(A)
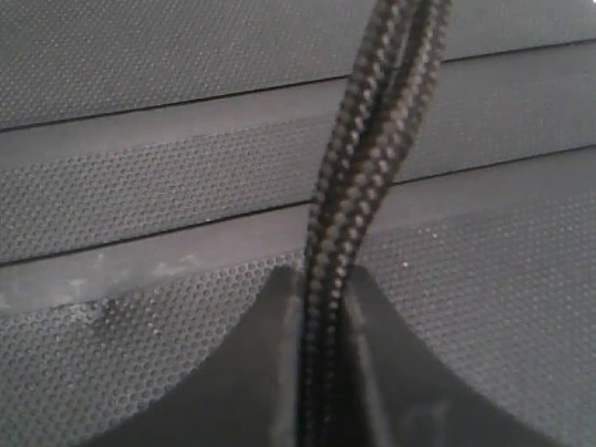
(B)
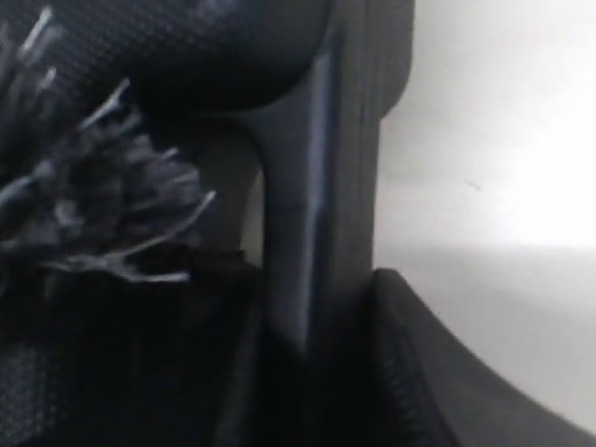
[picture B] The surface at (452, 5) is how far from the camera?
Estimated at 166 mm.
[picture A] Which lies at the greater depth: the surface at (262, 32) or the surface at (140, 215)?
The surface at (262, 32) is the more distant one.
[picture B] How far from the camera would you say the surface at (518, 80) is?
Its depth is about 158 mm.
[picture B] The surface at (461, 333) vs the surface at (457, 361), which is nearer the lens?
The surface at (457, 361), by the look of it.
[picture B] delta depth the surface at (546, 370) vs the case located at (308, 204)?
Around 56 mm, I think.
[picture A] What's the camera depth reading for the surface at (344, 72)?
About 179 mm.
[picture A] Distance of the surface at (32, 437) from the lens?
I'd estimate 125 mm.
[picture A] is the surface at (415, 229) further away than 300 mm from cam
nope
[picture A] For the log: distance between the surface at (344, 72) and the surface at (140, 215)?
Close to 71 mm.
